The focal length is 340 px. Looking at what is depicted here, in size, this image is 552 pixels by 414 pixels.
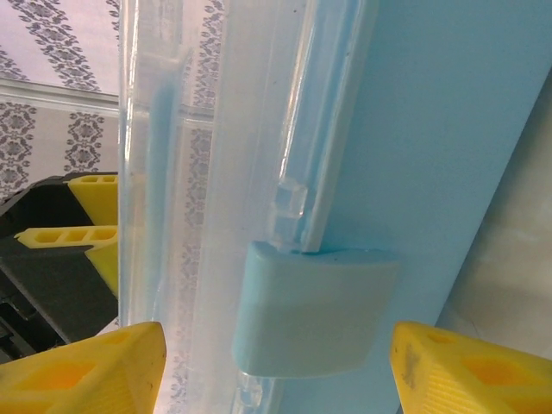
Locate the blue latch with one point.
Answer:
[310,315]

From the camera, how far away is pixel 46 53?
23.78 inches

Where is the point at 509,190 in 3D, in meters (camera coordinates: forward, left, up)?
(0.126, -0.087, 0.008)

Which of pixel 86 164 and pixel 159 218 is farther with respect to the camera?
pixel 86 164

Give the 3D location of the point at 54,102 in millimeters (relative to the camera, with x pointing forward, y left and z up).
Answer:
(735, 485, 237)

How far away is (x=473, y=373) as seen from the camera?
68 millimetres

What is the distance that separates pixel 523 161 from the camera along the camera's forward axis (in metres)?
0.122

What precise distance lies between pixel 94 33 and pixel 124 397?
0.628m

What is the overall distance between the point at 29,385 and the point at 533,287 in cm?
14.4

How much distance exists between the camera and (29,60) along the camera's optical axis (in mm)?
628

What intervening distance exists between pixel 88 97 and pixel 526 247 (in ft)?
2.791

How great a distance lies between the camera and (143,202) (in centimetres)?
11.5

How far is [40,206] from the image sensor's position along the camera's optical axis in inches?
8.28

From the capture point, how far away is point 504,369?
0.224 feet

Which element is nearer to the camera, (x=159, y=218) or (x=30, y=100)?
(x=159, y=218)

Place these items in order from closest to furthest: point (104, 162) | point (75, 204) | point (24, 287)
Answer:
1. point (24, 287)
2. point (75, 204)
3. point (104, 162)

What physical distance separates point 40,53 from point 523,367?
0.783m

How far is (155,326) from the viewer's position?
0.288 ft
